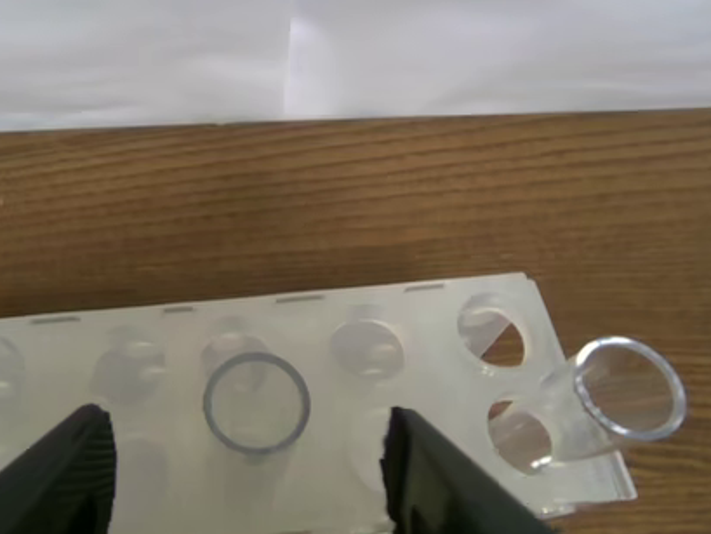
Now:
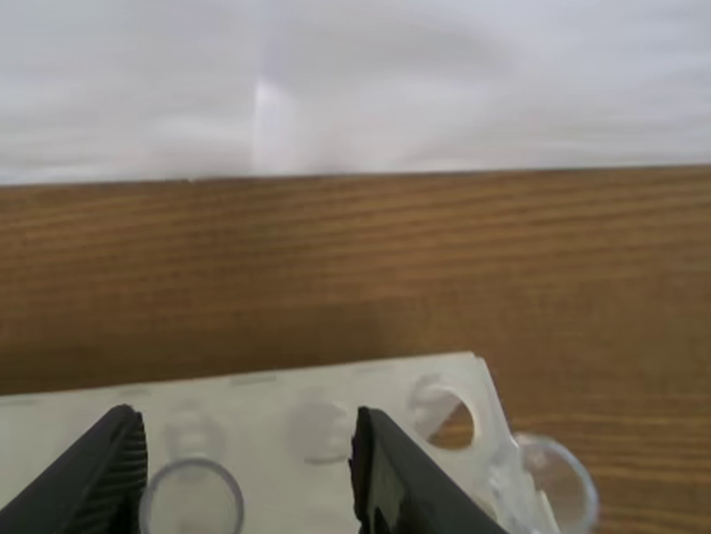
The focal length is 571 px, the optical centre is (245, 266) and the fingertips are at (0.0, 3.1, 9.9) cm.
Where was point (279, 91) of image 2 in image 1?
[311, 29]
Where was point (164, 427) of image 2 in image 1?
[204, 349]
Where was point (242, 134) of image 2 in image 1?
[272, 76]
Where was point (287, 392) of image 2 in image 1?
[334, 310]
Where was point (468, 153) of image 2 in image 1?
[504, 96]
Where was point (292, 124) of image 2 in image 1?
[324, 65]
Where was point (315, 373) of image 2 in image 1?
[363, 291]
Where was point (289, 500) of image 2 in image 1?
[340, 411]
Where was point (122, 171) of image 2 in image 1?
[149, 115]
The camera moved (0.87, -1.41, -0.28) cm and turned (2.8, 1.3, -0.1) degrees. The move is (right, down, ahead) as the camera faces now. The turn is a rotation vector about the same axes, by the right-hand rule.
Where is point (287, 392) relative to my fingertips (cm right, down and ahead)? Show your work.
Match in image 1: (334, 310)
Lens distortion: small
With the camera's turn undone = (334, 310) rotated by (-2.8, -1.3, 0.1) degrees = (321, 338)
Disparity in y = 338 − 392 = -54 px
Pixels from centre = 338 − 266 = 72 px
Depth = (focal length × move down − pixels from centre × move ahead) / disparity = (571 × (-1.41) − 72 × (-0.28)) / (-54) = (-805.11 − (-20.16)) / (-54) = -784.95 / (-54) = 14.5 cm
Right of the camera = (x − centre x) × depth / focal length = (287 − 245) × 14.5 / 571 = 1.1 cm
Down from the camera = (y − centre y) × depth / focal length = (392 − 266) × 14.5 / 571 = 3.2 cm
From the fingertips = (right, down, depth) − fingertips = (1.1, 3.2, 14.5) − (0.0, 3.1, 9.9) = (1.1, 0.1, 4.6) cm
Is that point where the fingertips would close? no
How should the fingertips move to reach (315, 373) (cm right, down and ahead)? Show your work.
Match in image 1: (363, 291)
Lens distortion: small
With the camera's turn undone = (363, 291) rotated by (-2.8, -1.3, 0.1) degrees = (350, 319)
Disparity in y = 319 − 373 = -54 px
Pixels from centre = 319 − 266 = 53 px
Depth = (focal length × move down − pixels from centre × move ahead) / disparity = (571 × (-1.41) − 53 × (-0.28)) / (-54) = (-805.11 − (-14.84)) / (-54) = -790.27 / (-54) = 14.6 cm
Right of the camera = (x − centre x) × depth / focal length = (315 − 245) × 14.6 / 571 = 1.8 cm
Down from the camera = (y − centre y) × depth / focal length = (373 − 266) × 14.6 / 571 = 2.7 cm
From the fingertips = (right, down, depth) − fingertips = (1.8, 2.7, 14.6) − (0.0, 3.1, 9.9) = (1.8, -0.4, 4.7) cm
Is that point where the fingertips would close? no
